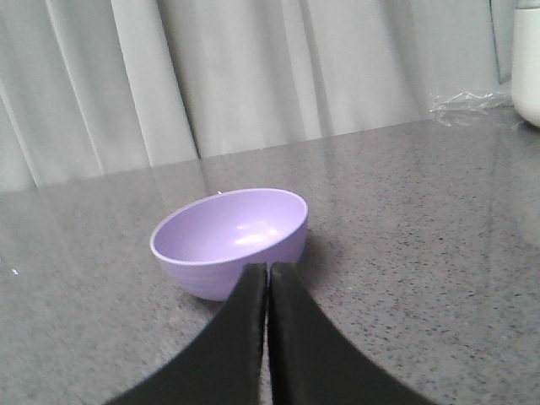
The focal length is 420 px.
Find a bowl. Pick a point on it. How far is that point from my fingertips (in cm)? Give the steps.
Where the fingertips would meet: at (268, 294), depth: about 12.0 cm
Bowl: at (203, 244), depth: about 38.8 cm
Ahead = object depth - fingertip depth = 38.8 - 12.0 = 26.8 cm
Right of the fingertips: about -6.0 cm
Down from the fingertips: about 2.0 cm
Distance = sqrt(ahead^2 + right^2 + down^2) = sqrt(26.8^2 + (-6.0)^2 + 2.0^2) = 27.5 cm
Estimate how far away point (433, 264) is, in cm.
33.8
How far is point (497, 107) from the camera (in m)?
0.726
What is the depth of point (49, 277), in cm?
44.6
